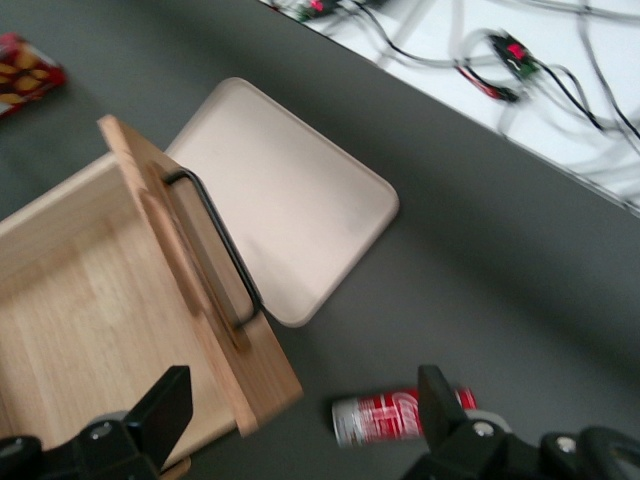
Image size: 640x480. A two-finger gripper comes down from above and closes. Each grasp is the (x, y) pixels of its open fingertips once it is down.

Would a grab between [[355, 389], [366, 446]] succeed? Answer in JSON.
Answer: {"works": true}

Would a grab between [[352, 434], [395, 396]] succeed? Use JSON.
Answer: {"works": false, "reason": "too_narrow"}

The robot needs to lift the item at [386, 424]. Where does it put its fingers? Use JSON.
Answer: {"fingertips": [[368, 388], [378, 442]]}

